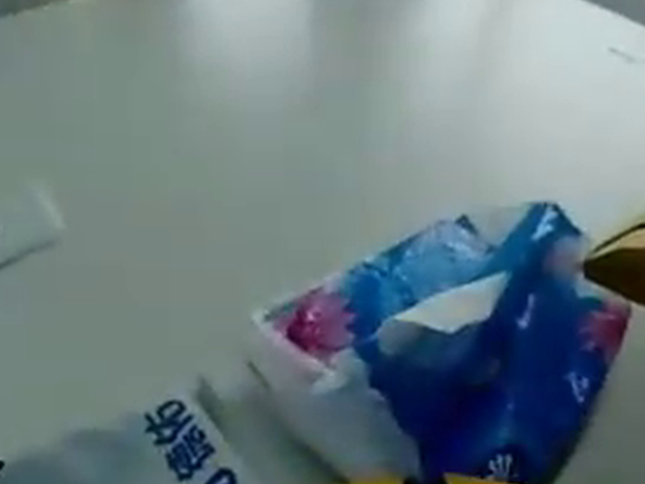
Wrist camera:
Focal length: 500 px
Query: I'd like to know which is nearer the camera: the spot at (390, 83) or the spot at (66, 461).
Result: spot at (66, 461)
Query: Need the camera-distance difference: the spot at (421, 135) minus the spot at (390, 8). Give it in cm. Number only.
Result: -24.9
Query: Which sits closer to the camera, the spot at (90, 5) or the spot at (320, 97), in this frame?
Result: spot at (320, 97)
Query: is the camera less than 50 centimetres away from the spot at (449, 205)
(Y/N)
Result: Y
